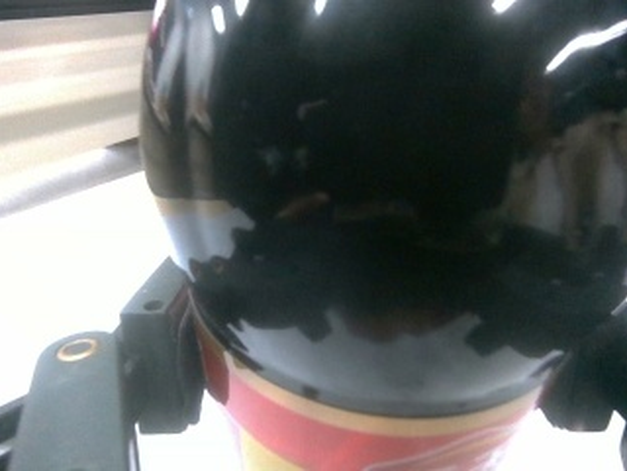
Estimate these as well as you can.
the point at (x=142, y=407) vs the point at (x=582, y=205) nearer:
The point at (x=582, y=205)
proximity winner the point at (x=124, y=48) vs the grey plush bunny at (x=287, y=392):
No grey plush bunny in this image
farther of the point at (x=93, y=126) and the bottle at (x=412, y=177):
The point at (x=93, y=126)
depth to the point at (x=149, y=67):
5.9 centimeters
